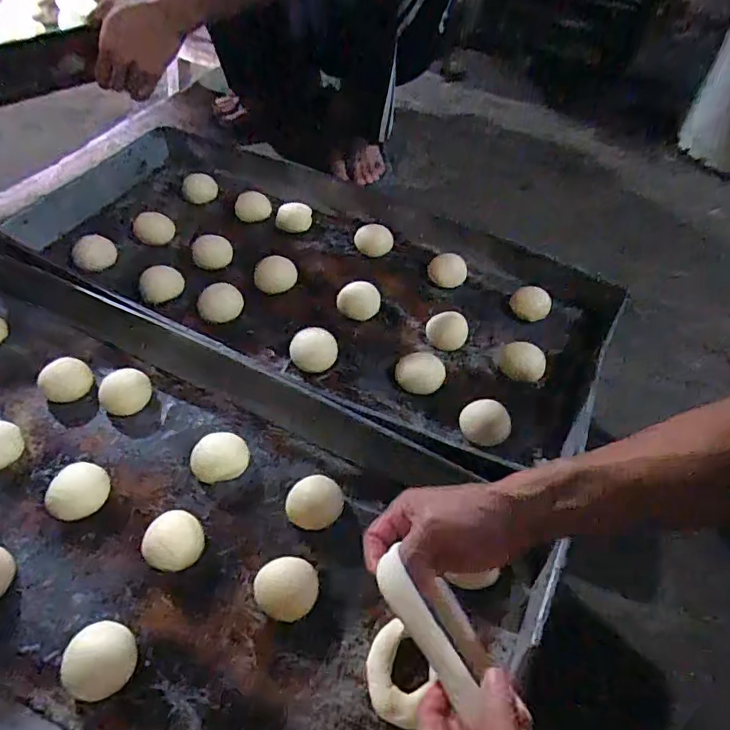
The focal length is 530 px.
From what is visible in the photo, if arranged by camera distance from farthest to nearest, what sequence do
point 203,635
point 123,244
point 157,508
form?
point 123,244 → point 157,508 → point 203,635

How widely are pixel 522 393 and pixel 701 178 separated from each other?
73.7 cm

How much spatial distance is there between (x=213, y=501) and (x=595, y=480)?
1.231 feet

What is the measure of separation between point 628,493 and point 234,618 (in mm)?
360

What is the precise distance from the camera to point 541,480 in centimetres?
38.5

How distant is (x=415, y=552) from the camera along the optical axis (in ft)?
1.18

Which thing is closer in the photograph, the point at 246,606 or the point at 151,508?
the point at 246,606

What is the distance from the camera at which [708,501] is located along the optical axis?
374 millimetres

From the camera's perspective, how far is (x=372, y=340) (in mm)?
712

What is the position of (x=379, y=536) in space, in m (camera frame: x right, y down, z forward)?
(0.011, 0.131, 0.408)

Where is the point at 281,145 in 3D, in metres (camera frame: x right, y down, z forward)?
(-0.190, -0.499, 1.208)

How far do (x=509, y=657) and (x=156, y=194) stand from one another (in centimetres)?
88.1

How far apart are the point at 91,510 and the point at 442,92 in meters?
0.98

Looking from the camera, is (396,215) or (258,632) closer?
(258,632)

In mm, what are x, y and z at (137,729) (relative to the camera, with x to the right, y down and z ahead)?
(-186, 298, 435)

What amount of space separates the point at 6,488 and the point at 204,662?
289 mm

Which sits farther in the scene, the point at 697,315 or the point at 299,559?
the point at 697,315

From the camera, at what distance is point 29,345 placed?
2.289ft

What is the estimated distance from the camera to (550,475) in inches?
15.27

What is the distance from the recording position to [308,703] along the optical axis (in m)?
0.46

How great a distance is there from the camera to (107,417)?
620mm

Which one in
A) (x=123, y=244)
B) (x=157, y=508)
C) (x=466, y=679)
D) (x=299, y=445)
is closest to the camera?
(x=466, y=679)

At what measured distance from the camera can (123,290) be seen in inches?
32.55
